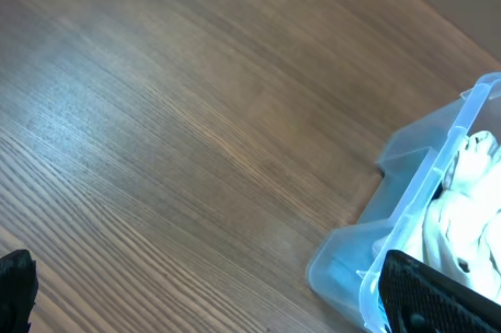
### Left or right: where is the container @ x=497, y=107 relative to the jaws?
Right

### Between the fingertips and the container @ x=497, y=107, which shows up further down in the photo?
The fingertips

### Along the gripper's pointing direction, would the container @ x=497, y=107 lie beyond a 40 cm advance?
No

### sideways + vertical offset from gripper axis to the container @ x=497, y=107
Right: 28.7 cm, down: 5.2 cm

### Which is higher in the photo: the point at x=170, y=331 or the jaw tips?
The jaw tips

